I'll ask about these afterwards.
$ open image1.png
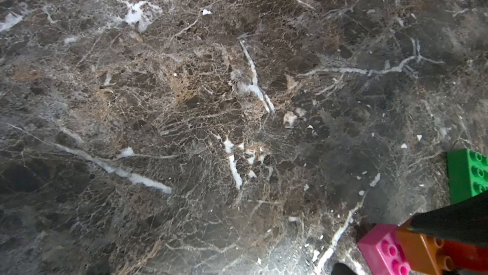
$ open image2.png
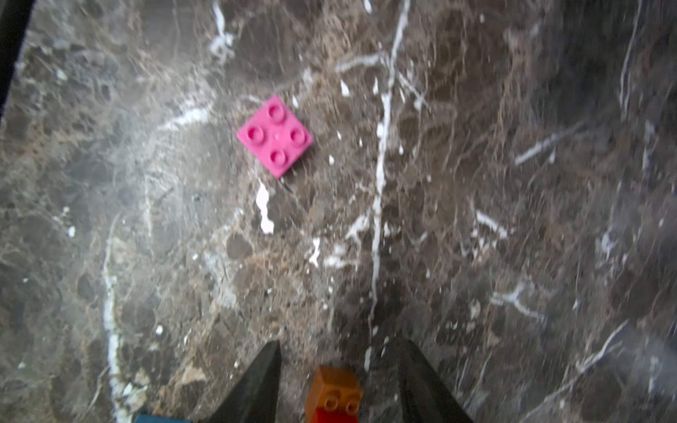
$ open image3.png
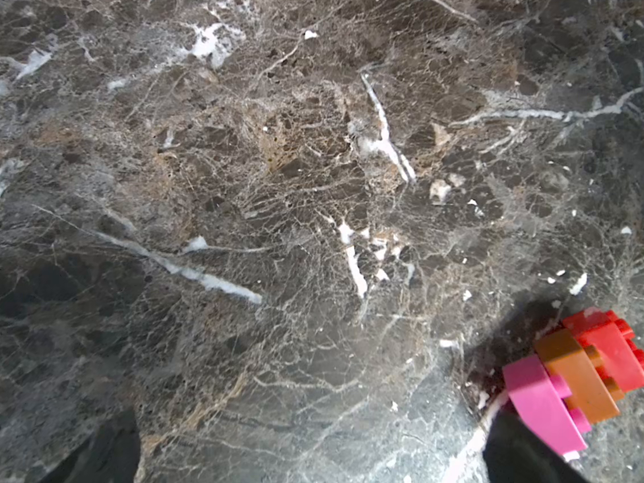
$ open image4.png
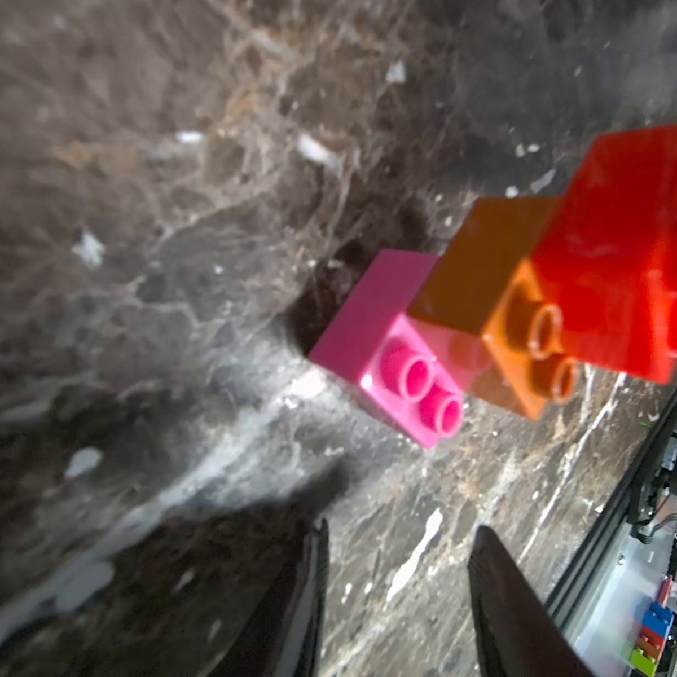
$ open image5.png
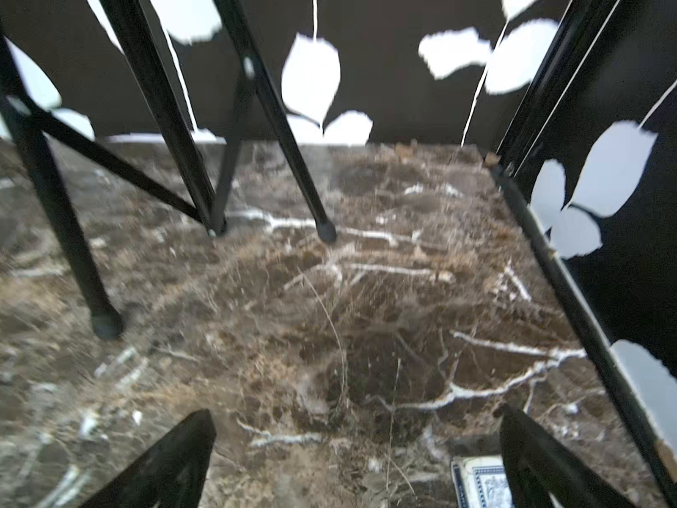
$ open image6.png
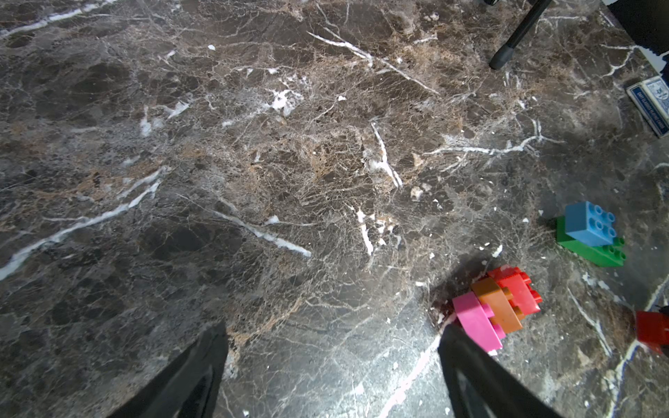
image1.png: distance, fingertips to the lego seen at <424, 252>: 17.6 cm
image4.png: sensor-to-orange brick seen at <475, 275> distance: 7.4 cm
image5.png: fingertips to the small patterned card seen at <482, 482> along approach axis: 4.2 cm
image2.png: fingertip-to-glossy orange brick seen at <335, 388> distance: 9.1 cm
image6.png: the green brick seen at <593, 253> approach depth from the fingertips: 14.2 cm
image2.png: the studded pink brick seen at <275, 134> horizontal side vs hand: Left
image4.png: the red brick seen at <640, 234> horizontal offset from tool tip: 4.1 cm to the right
